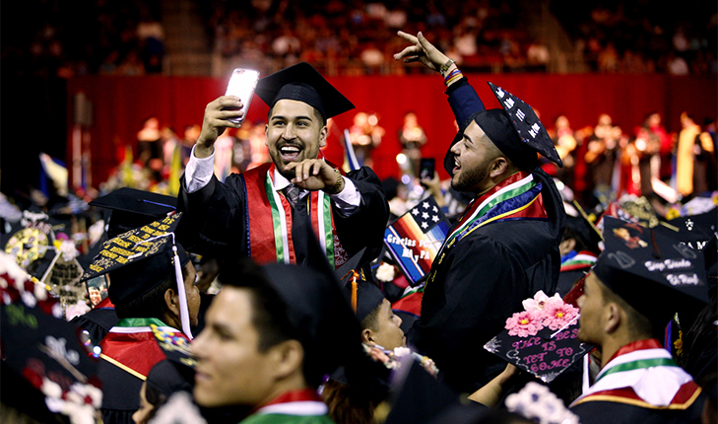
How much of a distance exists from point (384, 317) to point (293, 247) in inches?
19.9

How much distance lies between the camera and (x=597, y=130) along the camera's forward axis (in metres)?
15.2

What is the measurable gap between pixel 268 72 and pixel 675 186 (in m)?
9.00

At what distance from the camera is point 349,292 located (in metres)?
2.37

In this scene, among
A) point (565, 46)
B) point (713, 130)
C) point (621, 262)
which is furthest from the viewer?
point (565, 46)

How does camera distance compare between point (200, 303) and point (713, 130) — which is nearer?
point (200, 303)

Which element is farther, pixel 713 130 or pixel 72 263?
pixel 713 130

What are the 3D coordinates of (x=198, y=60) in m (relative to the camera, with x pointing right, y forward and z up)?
(-4.08, 16.48, 3.84)

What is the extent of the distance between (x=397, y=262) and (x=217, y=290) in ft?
3.39

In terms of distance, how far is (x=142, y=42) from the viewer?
643 inches

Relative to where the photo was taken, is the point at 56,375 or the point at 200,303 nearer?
the point at 56,375

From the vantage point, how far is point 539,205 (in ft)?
9.59

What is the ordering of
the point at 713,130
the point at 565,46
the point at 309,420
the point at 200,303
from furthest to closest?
the point at 565,46
the point at 713,130
the point at 200,303
the point at 309,420

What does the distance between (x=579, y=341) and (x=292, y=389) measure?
3.69ft

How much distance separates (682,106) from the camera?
15766mm

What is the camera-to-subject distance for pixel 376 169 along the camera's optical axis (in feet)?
49.8

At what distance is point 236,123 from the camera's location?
94.1 inches

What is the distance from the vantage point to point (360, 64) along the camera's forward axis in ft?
52.0

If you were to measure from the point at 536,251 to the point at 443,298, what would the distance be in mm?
443

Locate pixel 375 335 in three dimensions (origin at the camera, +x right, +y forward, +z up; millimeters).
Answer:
(61, 2379, -453)

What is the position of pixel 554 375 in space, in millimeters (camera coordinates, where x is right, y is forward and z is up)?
(609, 2016, -506)

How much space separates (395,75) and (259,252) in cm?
1339

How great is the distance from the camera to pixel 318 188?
236 cm
